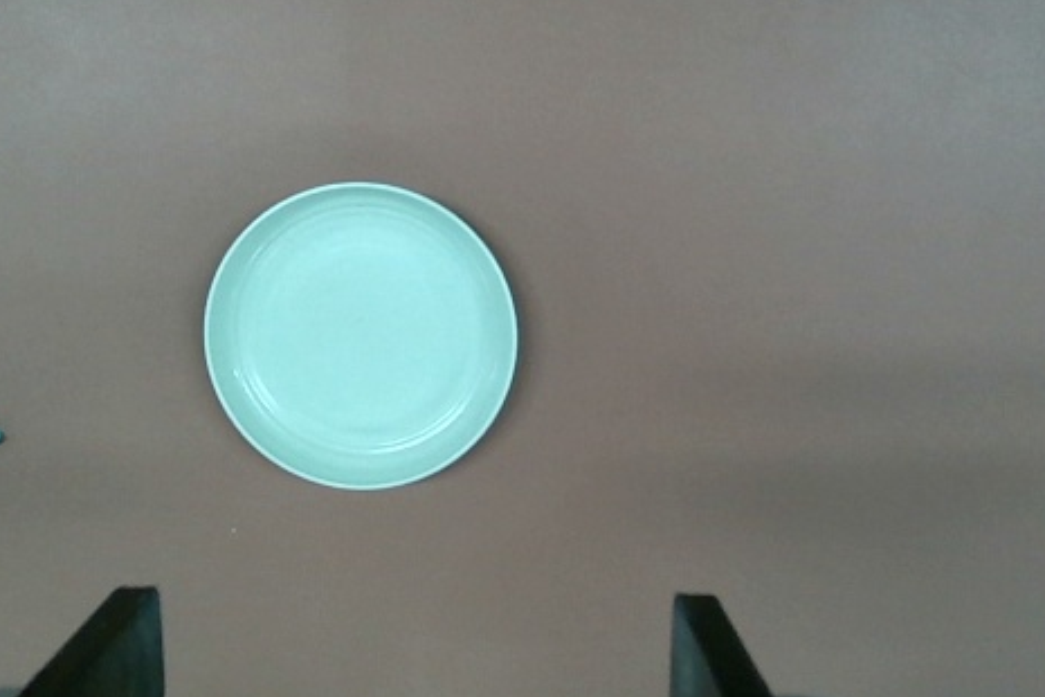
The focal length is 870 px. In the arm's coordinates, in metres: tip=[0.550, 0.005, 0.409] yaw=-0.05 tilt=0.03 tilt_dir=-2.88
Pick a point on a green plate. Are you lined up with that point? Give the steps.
Green plate: pixel (358, 302)
Where the gripper would land: (476, 310)
Error right in the picture ~ -0.077 m
Error up in the picture ~ 0.005 m
Picture right, in the arm's axes = (cos(yaw), sin(yaw)) = (cos(-0.05), sin(-0.05)) = (0.999, -0.050)
Picture up, in the arm's axes = (-sin(yaw), cos(yaw)) = (0.050, 0.999)
Move = error right * picture right + error up * picture up = -0.077 * (0.999, -0.050) + 0.005 * (0.050, 0.999) = (-0.077, 0.009) m
Goal = tip + move = (0.550, 0.005) + (-0.077, 0.009) = (0.473, 0.014) m
Distance to move = sqrt((-0.077)**2 + 0.009**2) = 0.078 m
Lined up (within 0.02 m)? 0.078 >= 0.02, so no
